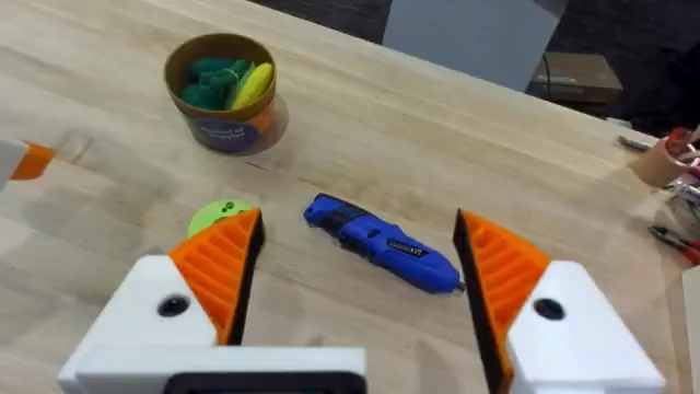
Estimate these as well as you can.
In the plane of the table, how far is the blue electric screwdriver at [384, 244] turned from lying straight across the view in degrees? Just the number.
32
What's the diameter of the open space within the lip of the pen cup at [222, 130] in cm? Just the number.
13.3
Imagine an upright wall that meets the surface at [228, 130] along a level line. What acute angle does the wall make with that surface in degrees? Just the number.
4
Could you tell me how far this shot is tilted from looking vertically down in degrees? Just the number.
29
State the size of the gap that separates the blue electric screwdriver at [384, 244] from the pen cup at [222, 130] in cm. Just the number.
11.8
